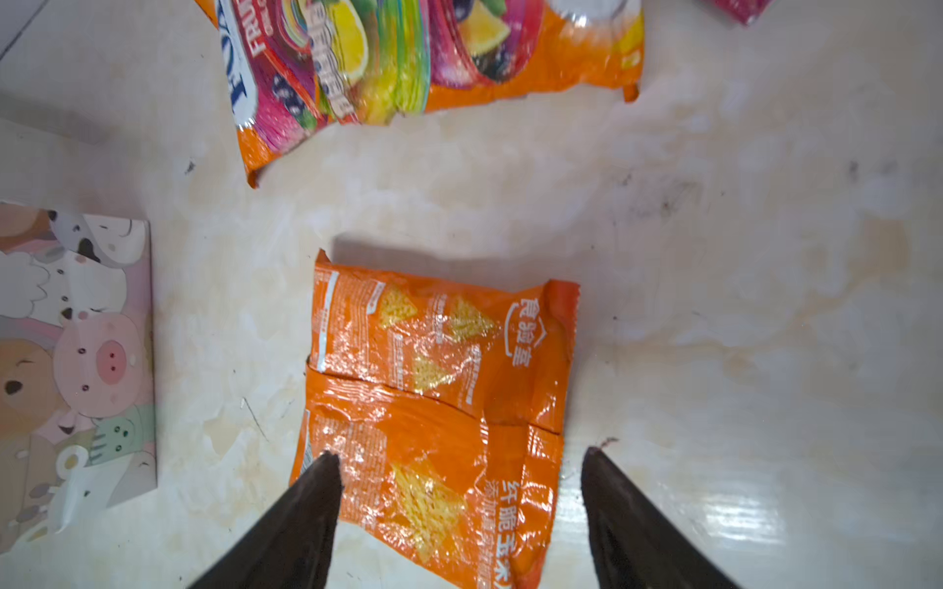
What is the lateral distance, with direction, from the gripper tips to the orange pouch near [440, 362] (m)? Number only. Count right as positive.
Answer:
-0.009
What is the projected distance from the fingertips to the orange pouch near [440, 362] along the approach direction (m)? Number only.
Answer:
0.047
